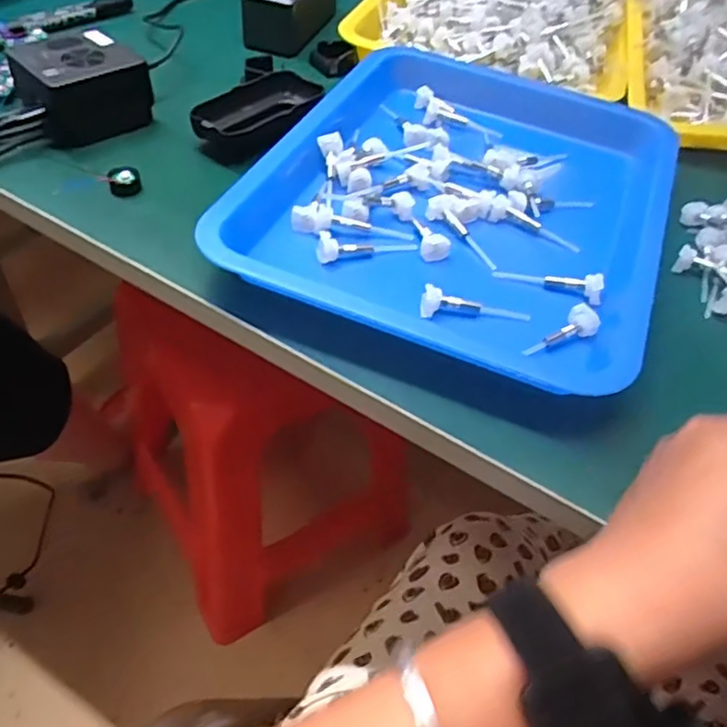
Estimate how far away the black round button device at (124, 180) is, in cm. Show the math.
Endpoints: (107, 182), (141, 182)
Real size: about 2.4 cm
Size in pixels = 141 - 107 = 34 px
Focal length: about 650 px
Depth = focal length * real size / size in pixels = 650 * 2.4 / 34 = 45.9 cm
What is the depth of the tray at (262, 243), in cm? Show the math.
Endpoints: (200, 215), (639, 374)
Real size: about 33.3 cm
Size in pixels = sqrt((639 - 200)^2 + (374 - 215)^2) = 467 px
Depth = focal length * real size / size in pixels = 650 * 33.3 / 467 = 46.3 cm
